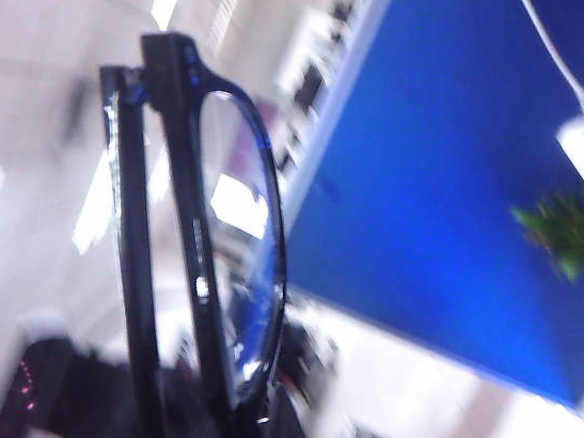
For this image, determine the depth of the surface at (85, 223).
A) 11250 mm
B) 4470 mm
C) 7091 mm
B
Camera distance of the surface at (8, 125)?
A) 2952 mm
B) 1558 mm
A
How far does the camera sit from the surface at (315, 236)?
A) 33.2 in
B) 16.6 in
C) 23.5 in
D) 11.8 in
C
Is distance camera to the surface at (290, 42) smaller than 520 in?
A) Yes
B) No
A
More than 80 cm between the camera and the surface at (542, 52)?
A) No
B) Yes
A
